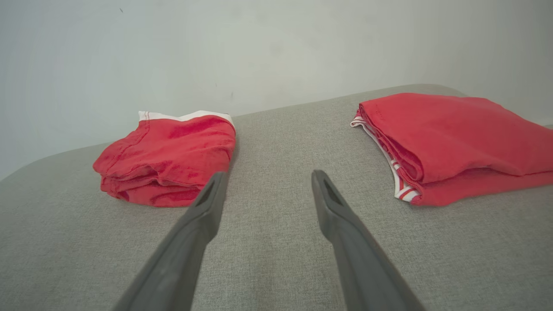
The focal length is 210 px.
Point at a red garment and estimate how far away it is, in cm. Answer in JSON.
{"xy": [156, 166], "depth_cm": 21.8}
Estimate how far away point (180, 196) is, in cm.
24.2
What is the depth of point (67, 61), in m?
0.518
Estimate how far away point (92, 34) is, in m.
0.485
